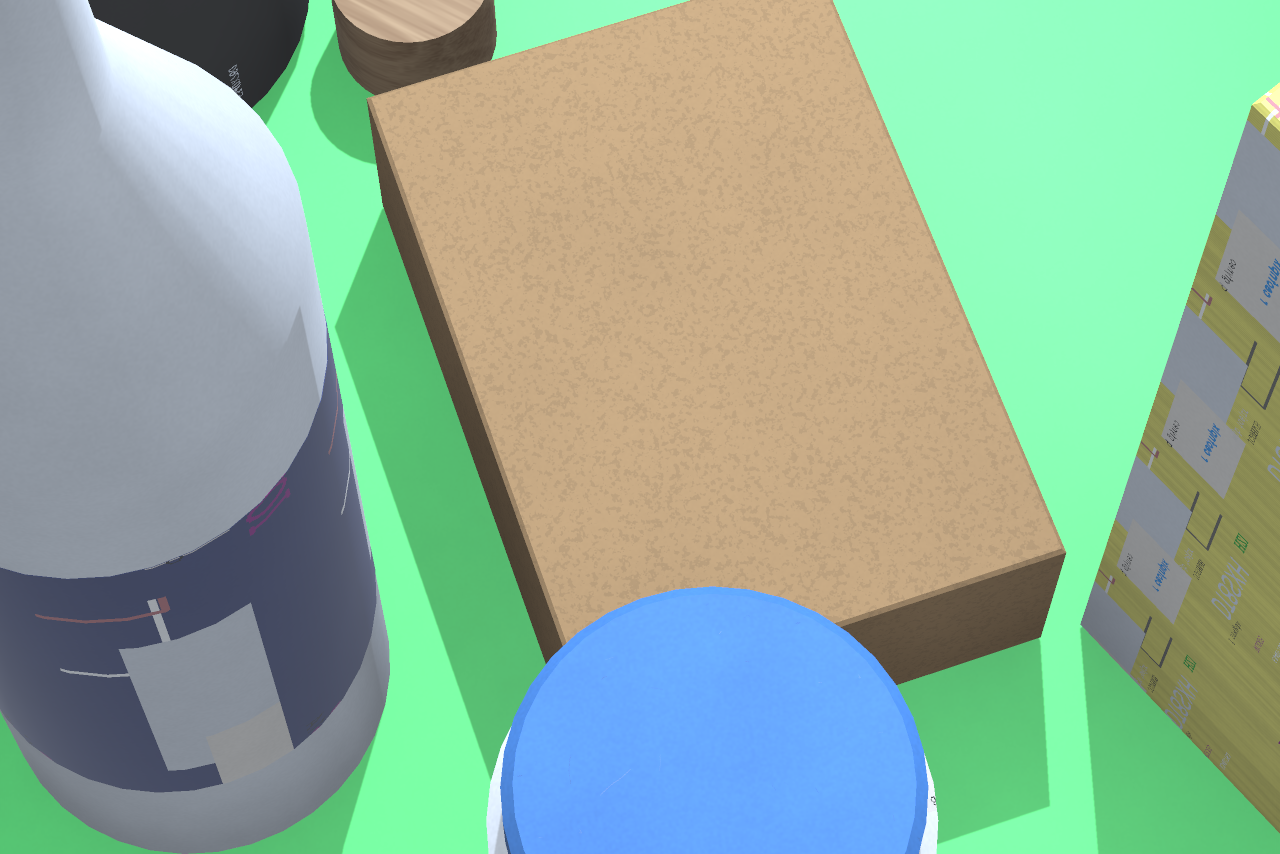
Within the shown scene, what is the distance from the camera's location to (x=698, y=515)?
65.8cm

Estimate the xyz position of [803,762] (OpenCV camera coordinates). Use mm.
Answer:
(26, 53, 553)

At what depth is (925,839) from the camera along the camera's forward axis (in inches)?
22.31

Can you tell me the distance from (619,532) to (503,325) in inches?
1.89

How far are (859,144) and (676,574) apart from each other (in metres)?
0.10

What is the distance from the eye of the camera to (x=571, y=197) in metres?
0.69

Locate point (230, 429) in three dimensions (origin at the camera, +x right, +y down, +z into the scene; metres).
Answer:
(-0.060, 0.000, 0.520)

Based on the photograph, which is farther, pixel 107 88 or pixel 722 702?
pixel 722 702

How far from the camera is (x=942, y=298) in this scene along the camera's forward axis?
0.68m

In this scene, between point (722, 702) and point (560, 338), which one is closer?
point (722, 702)

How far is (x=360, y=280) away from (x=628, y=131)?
0.07 metres

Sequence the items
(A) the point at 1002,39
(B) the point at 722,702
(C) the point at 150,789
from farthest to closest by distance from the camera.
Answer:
(A) the point at 1002,39 → (C) the point at 150,789 → (B) the point at 722,702

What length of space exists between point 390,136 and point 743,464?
0.10 m

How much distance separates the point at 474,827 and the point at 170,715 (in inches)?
3.77

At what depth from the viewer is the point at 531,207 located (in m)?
0.68

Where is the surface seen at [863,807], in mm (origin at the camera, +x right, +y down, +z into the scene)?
(35, 59, 550)

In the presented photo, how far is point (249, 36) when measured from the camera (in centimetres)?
71.7

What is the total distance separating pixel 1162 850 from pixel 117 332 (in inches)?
10.76

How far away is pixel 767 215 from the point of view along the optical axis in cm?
68.3

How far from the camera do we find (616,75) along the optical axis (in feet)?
2.28

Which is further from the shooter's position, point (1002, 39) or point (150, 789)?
point (1002, 39)

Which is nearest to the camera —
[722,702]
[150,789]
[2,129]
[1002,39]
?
[2,129]

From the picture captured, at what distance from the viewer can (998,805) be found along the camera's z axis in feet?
2.25
